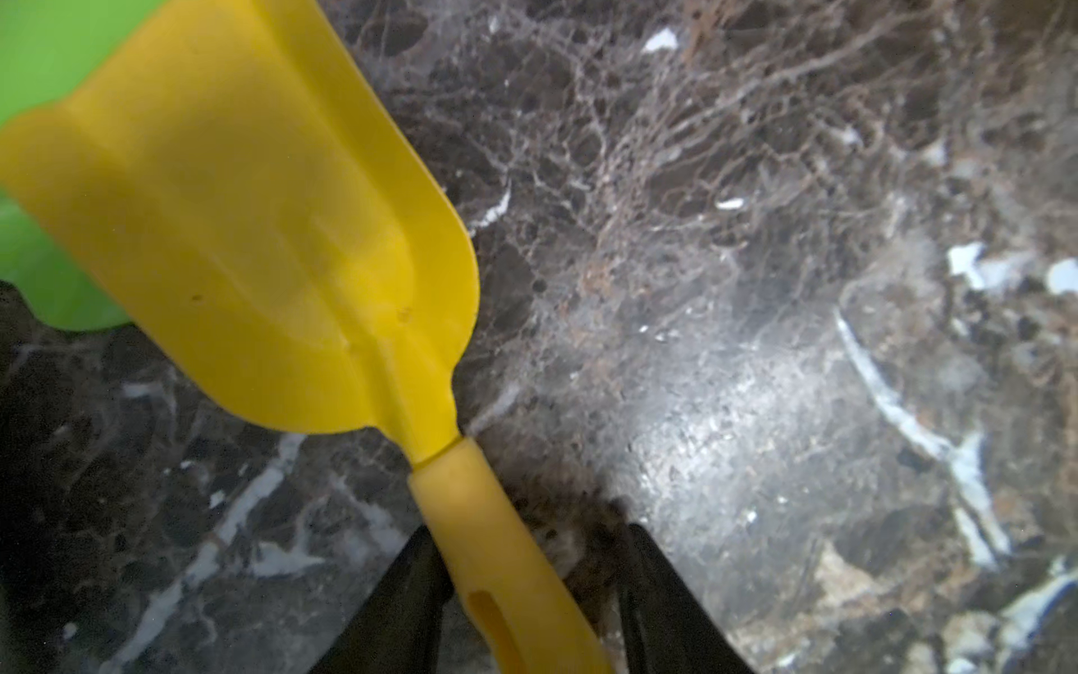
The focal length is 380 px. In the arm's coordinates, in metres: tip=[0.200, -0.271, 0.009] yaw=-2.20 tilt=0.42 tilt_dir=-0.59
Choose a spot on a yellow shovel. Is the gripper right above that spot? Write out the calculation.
Yellow shovel: pixel (222, 174)
Going straight down, the gripper lands at: (530, 540)
Gap right in the image ≈ -0.069 m
Gap up in the image ≈ 0.083 m
Image right, in the arm's axes = (cos(yaw), sin(yaw)) = (cos(-2.20), sin(-2.20)) = (-0.589, -0.808)
Image up, in the arm's axes = (-sin(yaw), cos(yaw)) = (0.808, -0.589)
Move = gap right × image right + gap up × image up = -0.069 × (-0.589, -0.808) + 0.083 × (0.808, -0.589) = (0.108, 0.007) m
Goal = tip + move = (0.200, -0.271) + (0.108, 0.007) = (0.308, -0.264) m
Length of the move = √(0.108² + 0.007²) = 0.108 m
Lined up (within 0.02 m)? 0.108 ≥ 0.02, so no
